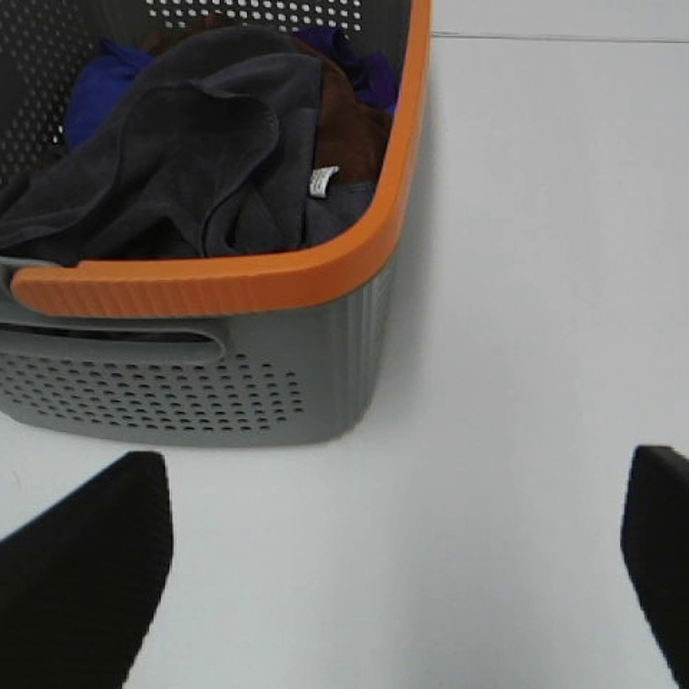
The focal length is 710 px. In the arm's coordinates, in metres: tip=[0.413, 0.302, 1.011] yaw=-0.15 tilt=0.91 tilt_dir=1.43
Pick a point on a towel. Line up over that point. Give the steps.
Towel: pixel (168, 164)
Where the gripper would land: (386, 667)
Error right in the image: about -0.138 m
Error up in the image: about 0.269 m
Image right, in the arm's axes = (cos(yaw), sin(yaw)) = (cos(-0.15), sin(-0.15)) = (0.989, -0.149)
Image up, in the arm's axes = (-sin(yaw), cos(yaw)) = (0.149, 0.989)
Move = error right * image right + error up * image up = -0.138 * (0.989, -0.149) + 0.269 * (0.149, 0.989) = (-0.096, 0.287) m
Target = tip + move = (0.413, 0.302) + (-0.096, 0.287) = (0.317, 0.589) m
Distance to move = sqrt((-0.096)^2 + 0.287^2) = 0.303 m
Already lined up (within 0.02 m)? 0.303 >= 0.02, so no
